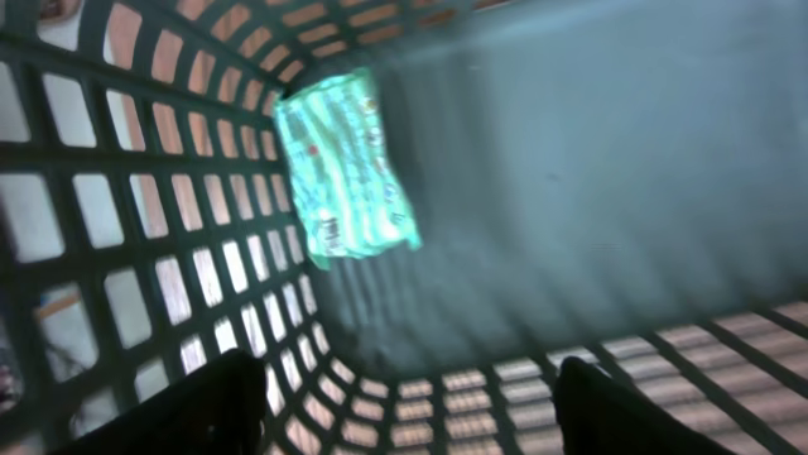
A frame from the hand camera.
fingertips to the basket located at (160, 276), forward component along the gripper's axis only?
Approx. 67 mm.
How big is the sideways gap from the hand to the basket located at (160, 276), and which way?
Left by 97 mm.
